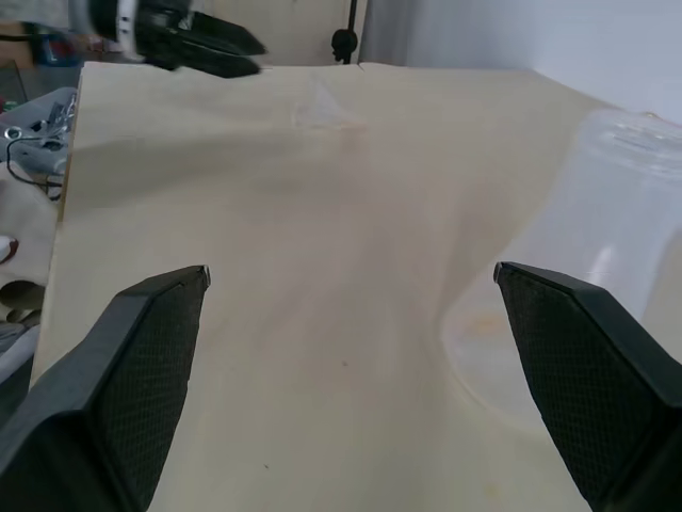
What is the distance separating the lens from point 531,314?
0.282 feet

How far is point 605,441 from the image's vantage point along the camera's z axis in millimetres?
64

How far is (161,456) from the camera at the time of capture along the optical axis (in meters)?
0.073

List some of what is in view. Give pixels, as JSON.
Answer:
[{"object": "bottle", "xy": [593, 229]}]

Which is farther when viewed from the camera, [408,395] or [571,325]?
[408,395]

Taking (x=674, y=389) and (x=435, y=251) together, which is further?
(x=435, y=251)

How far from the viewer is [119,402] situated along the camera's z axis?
0.196 feet

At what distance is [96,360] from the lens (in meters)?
0.060

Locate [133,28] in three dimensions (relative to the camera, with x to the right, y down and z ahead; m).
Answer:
(-0.147, -0.165, 0.302)

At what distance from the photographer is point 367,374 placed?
200 millimetres

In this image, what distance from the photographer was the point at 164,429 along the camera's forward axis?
0.074 metres

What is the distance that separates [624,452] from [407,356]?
0.501 feet

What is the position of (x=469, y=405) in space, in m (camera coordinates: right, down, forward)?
(0.061, 0.068, 0.190)

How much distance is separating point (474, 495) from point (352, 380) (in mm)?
68

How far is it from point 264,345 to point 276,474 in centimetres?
6.6

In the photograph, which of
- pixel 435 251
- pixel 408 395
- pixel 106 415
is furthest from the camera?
pixel 435 251

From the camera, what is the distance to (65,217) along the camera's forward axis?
28.2 cm

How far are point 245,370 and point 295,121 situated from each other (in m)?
0.319
